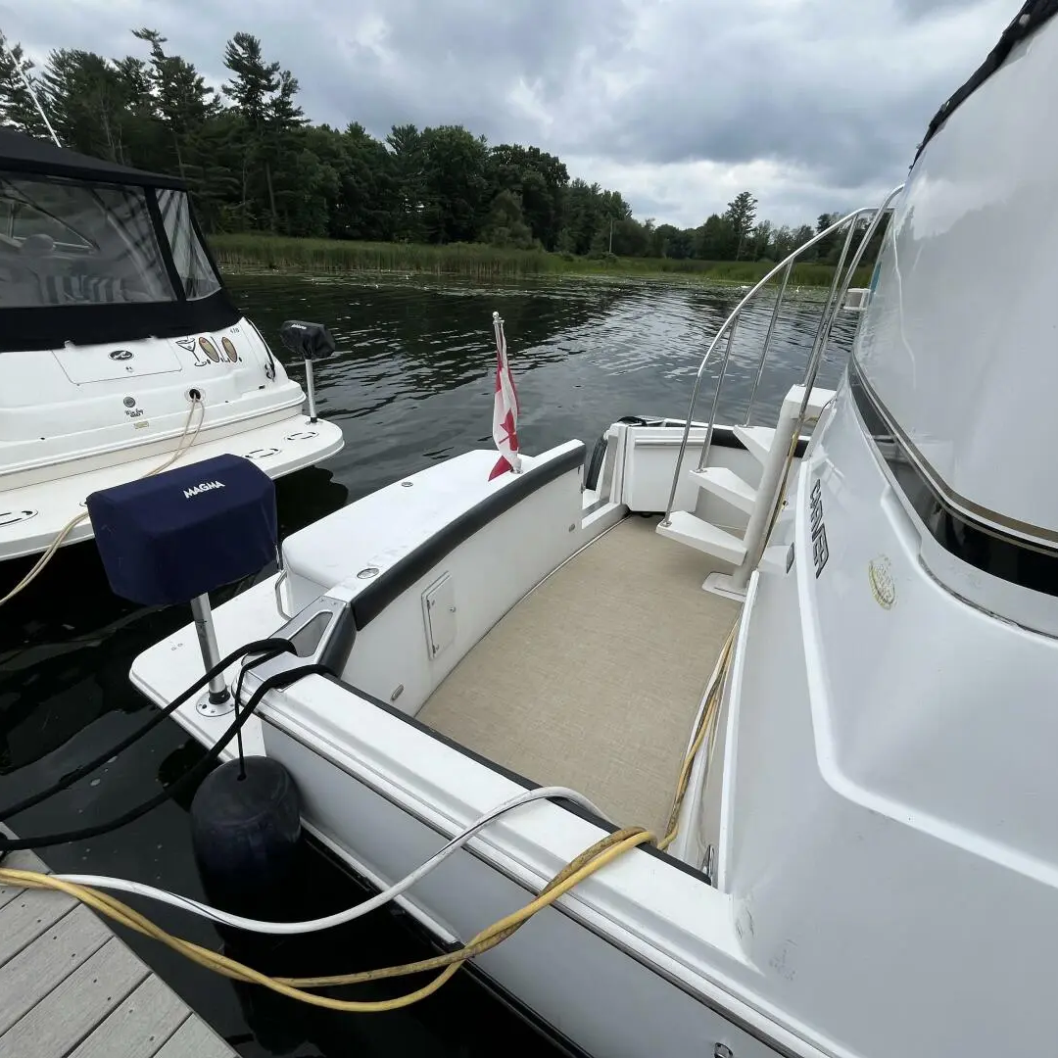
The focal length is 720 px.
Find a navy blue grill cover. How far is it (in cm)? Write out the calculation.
Pixel: (186, 529)
Edge pixels: (102, 552), (276, 505)
Apparent span = sqrt((276 - 102)**2 + (552 - 505)**2) = 180 px
Physical span ~ 45.1 cm
Depth = focal length * physical span / apparent span = 720 * 45.1 / 180 = 180.4 cm
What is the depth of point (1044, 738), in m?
1.06
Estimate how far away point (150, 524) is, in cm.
172.6
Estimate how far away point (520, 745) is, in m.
2.47
